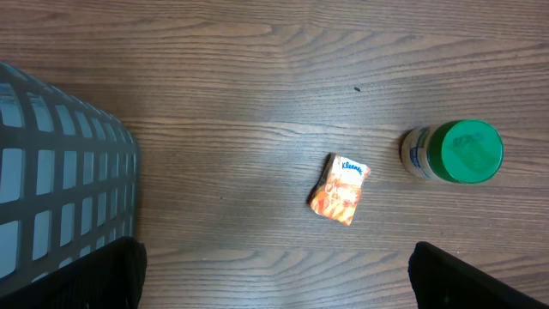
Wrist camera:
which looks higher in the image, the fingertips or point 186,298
The fingertips.

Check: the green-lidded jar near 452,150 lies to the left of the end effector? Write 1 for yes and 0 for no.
0

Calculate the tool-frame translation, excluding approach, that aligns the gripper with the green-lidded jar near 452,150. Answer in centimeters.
17.7 cm to the right and 4.5 cm down.

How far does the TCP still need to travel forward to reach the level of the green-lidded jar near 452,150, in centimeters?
Approximately 18.0 cm.

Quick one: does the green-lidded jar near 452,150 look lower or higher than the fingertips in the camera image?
Higher.

